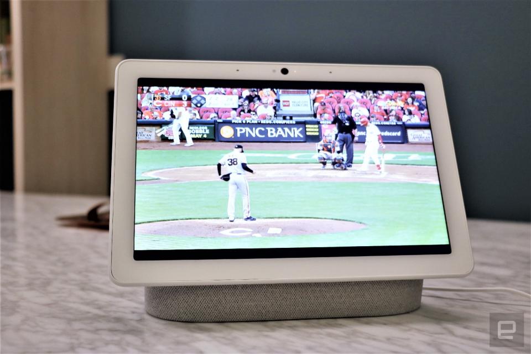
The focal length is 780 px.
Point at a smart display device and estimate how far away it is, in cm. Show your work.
Pixel: (281, 176)
Opposite edges: (113, 167), (458, 181)
Size in the image = sqrt((458 - 113)^2 + (181 - 167)^2) = 345 px
Real size ≈ 25.0 cm
Depth = focal length * real size / size in the image = 780 * 25.0 / 345 = 56.5 cm
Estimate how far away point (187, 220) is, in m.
0.55
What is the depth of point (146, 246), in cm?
53.5
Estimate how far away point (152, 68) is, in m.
0.57
